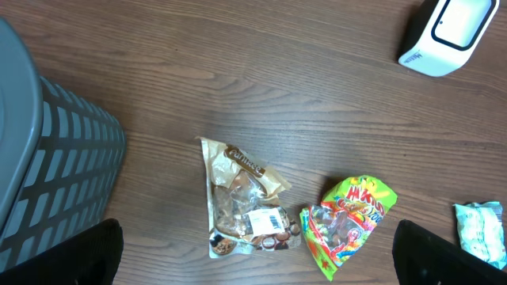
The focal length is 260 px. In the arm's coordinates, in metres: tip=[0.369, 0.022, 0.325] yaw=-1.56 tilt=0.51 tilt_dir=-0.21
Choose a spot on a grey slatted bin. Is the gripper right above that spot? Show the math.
Grey slatted bin: at (62, 137)
Going straight down, the gripper lands at: (230, 172)
Offset right in the picture ≈ -0.144 m
Offset up in the picture ≈ 0.042 m
Picture right, in the arm's axes = (cos(yaw), sin(yaw)) = (cos(-1.56), sin(-1.56)) = (0.011, -1.000)
Picture up, in the arm's axes = (-sin(yaw), cos(yaw)) = (1.000, 0.011)
Move = offset right × picture right + offset up × picture up = -0.144 × (0.011, -1.000) + 0.042 × (1.000, 0.011) = (0.040, 0.144) m
Goal = tip + move = (0.369, 0.022) + (0.040, 0.144) = (0.409, 0.166) m
Distance to move = √(0.040² + 0.144²) = 0.149 m
Lined up (within 0.02 m)? 0.149 ≥ 0.02, so no
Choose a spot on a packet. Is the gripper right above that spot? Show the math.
Packet: at (341, 222)
Going straight down, the gripper lands at: (230, 172)
Offset right in the picture ≈ 0.172 m
Offset up in the picture ≈ -0.075 m
Picture right, in the arm's axes = (cos(yaw), sin(yaw)) = (cos(-1.56), sin(-1.56)) = (0.011, -1.000)
Picture up, in the arm's axes = (-sin(yaw), cos(yaw)) = (1.000, 0.011)
Move = offset right × picture right + offset up × picture up = 0.172 × (0.011, -1.000) + (-0.075) × (1.000, 0.011) = (-0.073, -0.173) m
Goal = tip + move = (0.369, 0.022) + (-0.073, -0.173) = (0.296, -0.151) m
Distance to move = √((-0.073)² + (-0.173)²) = 0.188 m
Lined up (within 0.02 m)? 0.188 ≥ 0.02, so no
